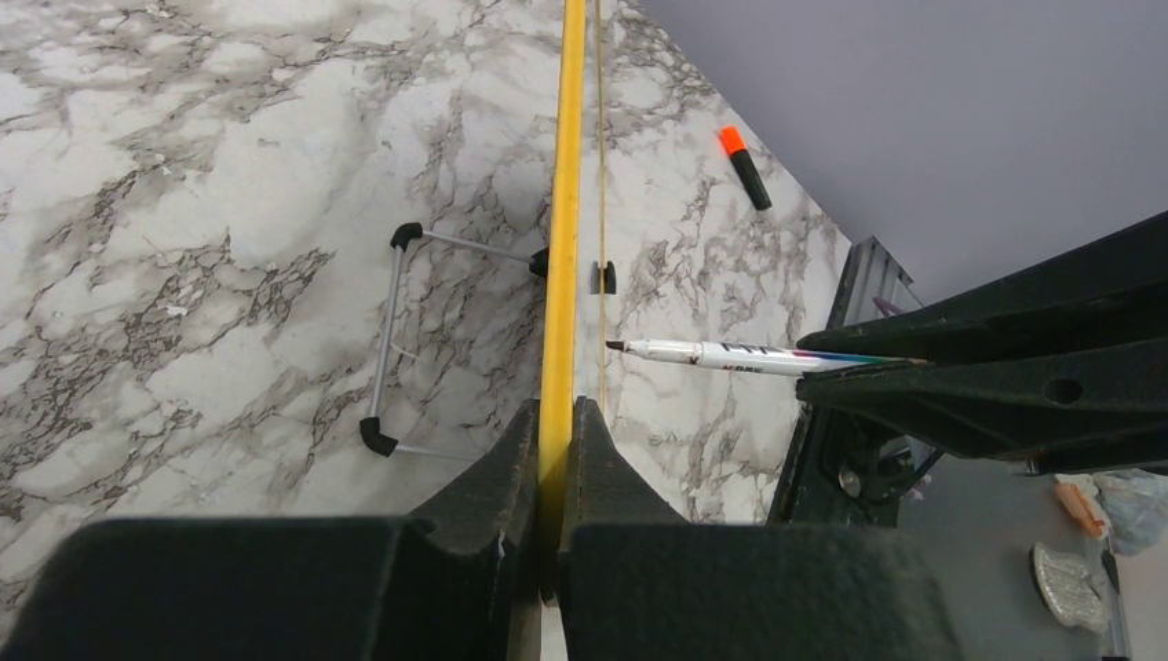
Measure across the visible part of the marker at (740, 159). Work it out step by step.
Physical span ≈ 10.9 cm
Edges: (725, 127), (765, 208)
Apparent span = √((765 − 725)² + (208 − 127)²) = 90 px
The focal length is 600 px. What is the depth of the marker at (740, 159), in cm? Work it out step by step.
Depth = focal length × physical span / apparent span = 600 × 10.9 / 90 = 72.7 cm
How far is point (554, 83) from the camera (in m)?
0.566
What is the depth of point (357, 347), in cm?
35.3
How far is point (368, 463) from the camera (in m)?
0.330
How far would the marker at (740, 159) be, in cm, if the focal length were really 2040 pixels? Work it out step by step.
Depth = focal length × physical span / apparent span = 2040 × 10.9 / 90 = 247.1 cm
